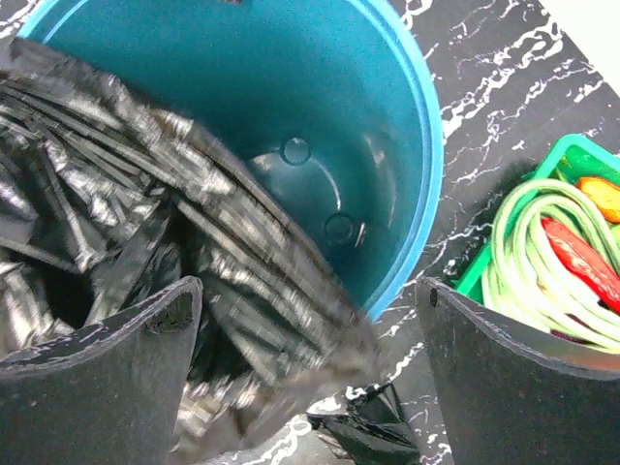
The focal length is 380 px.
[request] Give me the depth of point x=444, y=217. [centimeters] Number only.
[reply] 45.8
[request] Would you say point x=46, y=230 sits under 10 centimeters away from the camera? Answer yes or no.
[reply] no
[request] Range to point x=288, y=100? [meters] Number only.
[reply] 0.326
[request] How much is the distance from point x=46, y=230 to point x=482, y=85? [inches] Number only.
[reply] 18.7
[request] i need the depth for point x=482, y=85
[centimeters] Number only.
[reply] 46.2
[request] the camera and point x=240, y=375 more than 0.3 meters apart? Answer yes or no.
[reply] no
